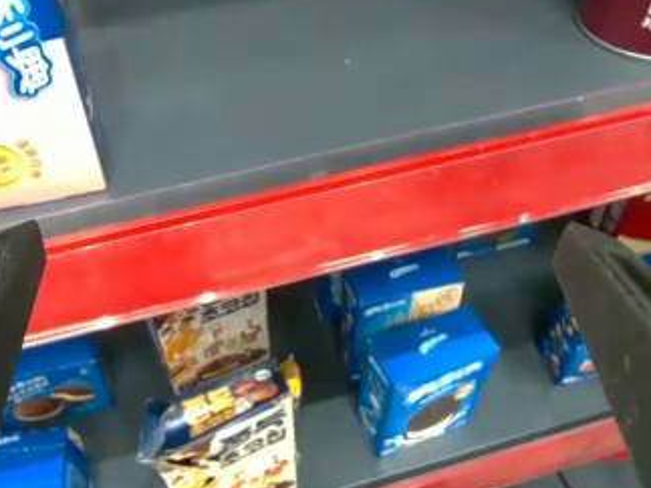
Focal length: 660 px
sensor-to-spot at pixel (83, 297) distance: 24 centimetres
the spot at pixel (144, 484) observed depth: 56 centimetres
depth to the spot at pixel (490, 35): 32 centimetres
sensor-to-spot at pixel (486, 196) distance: 29 centimetres
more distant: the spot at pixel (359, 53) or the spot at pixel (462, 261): the spot at pixel (462, 261)
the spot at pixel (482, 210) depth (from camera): 29 centimetres
